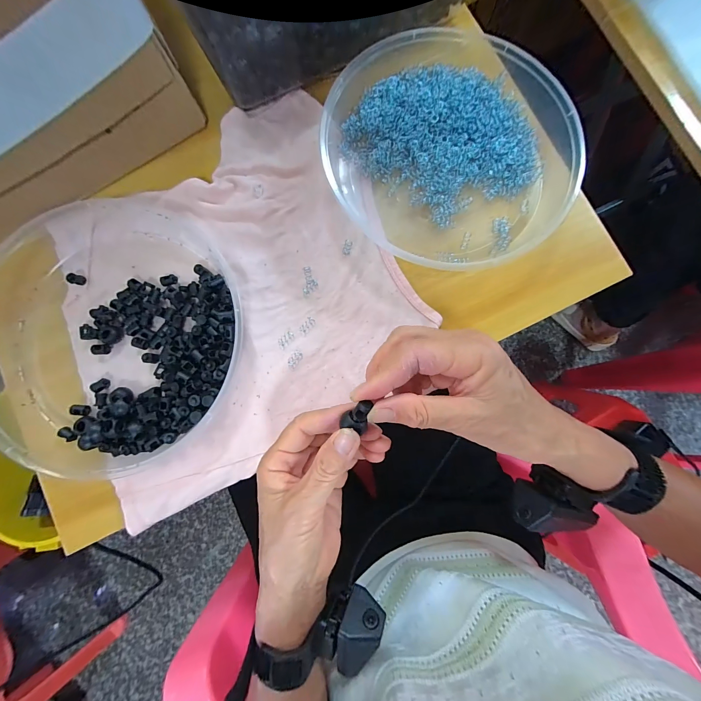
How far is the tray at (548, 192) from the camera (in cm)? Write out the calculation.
Edges: (319, 144), (585, 144)
Actual size ≈ 24.9 cm
Size in the image = 585 − 319 = 266 px
Focal length ≈ 290 px
Depth = focal length × actual size ÷ size in the image = 290 × 24.9 ÷ 266 = 27.1 cm
